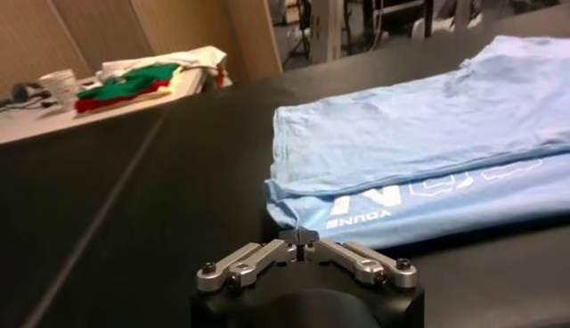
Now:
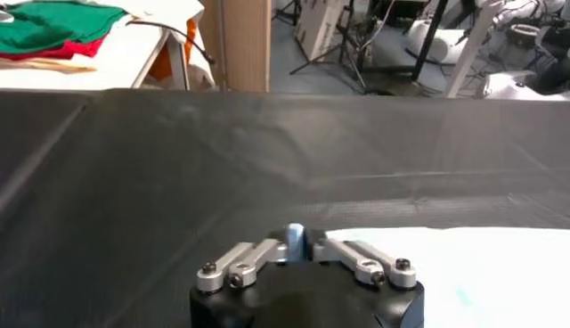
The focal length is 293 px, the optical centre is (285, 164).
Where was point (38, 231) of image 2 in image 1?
[166, 144]
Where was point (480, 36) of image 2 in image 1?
[464, 12]
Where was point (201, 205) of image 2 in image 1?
[237, 121]
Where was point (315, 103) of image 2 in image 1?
[297, 72]
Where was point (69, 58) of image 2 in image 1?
[156, 90]
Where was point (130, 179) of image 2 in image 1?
[201, 122]
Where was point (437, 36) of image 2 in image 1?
[438, 27]
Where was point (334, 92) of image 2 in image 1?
hidden
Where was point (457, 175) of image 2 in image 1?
[380, 78]
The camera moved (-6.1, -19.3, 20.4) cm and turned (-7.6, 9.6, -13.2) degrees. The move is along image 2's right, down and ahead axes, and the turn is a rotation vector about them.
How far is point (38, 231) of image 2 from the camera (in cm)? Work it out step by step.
Same point in image 1: (166, 144)
Lens distortion: small
With the camera's turn undone = (166, 144) rotated by (7.6, -9.6, 13.2) degrees = (114, 65)
Disparity in y = 65 - 231 = -166 px
Pixels from centre = 65 - 164 = -99 px
Depth = (focal length * move down - pixels from centre * move ahead) / disparity = (293 * (-19.3) - (-99) * 20.4) / (-166) = (-5654.9 - (-2019.6)) / (-166) = -3635.3 / (-166) = 21.9 cm
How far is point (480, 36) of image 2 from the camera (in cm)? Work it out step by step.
Same point in image 1: (464, 12)
Lens distortion: small
With the camera's turn undone = (464, 12) rotated by (7.6, -9.6, 13.2) degrees = (444, 16)
Disparity in x = 444 - 480 = -36 px
Pixels from centre = 444 - 285 = 159 px
Depth = (focal length * move right - pixels from centre * move ahead) / disparity = (293 * (-6.1) - 159 * 20.4) / (-36) = (-1787.3 - 3243.6) / (-36) = -5030.9 / (-36) = 139.7 cm
